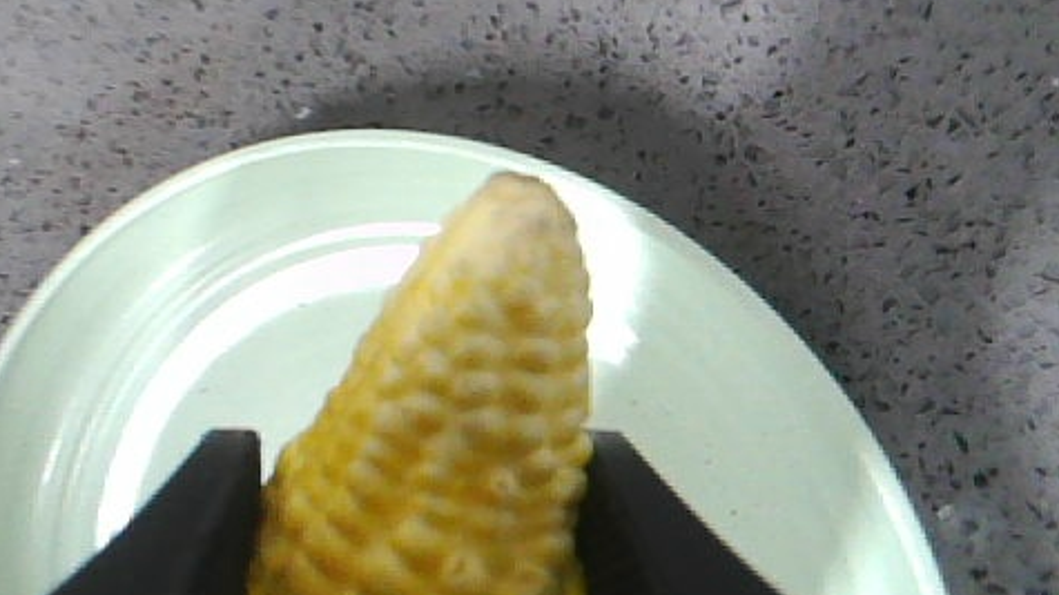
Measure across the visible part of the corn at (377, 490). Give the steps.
Actual size ≈ 3.1 cm
Opposite edges: (269, 485), (579, 500)
Size in pixels = √((579 − 269)² + (500 − 485)²) = 310 px
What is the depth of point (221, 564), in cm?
9.4
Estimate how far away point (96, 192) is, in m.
0.248
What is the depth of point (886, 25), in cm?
18.7
